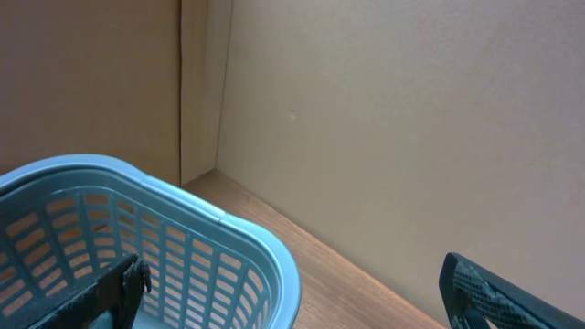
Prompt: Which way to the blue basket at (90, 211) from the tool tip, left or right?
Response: left

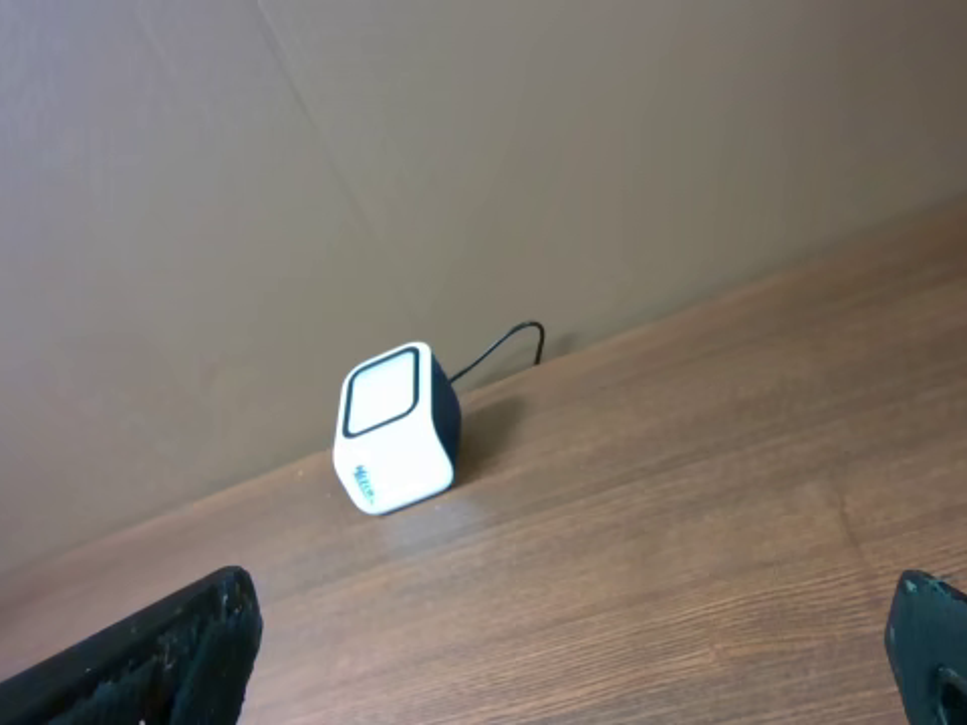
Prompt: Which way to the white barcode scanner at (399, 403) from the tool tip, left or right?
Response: left

